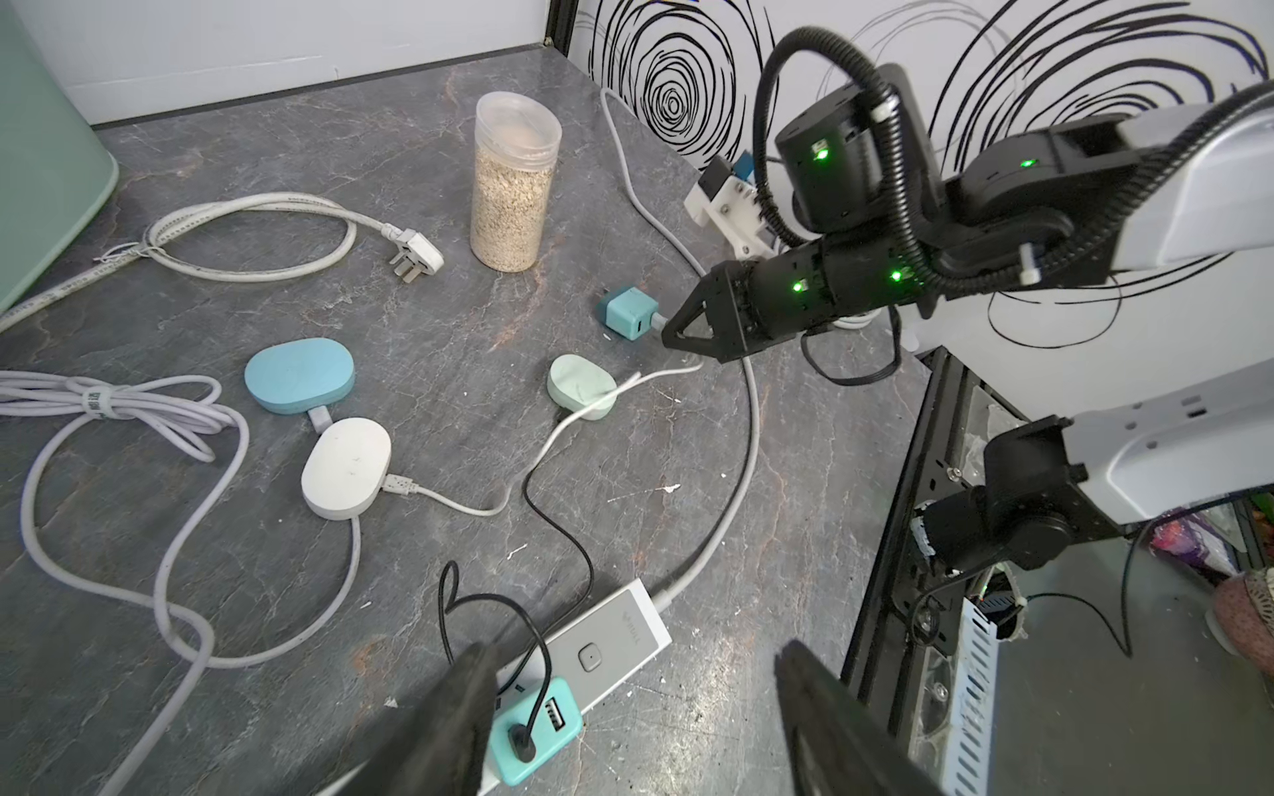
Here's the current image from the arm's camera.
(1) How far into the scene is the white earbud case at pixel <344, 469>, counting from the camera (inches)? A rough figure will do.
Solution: 11 inches.
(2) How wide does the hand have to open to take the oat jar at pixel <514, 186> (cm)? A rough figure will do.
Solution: 6 centimetres.
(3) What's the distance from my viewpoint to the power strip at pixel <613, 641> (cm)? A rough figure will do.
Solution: 27 centimetres.
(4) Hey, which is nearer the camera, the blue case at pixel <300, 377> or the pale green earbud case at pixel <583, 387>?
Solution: The blue case.
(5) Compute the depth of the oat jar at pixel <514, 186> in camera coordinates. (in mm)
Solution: 358 millimetres.
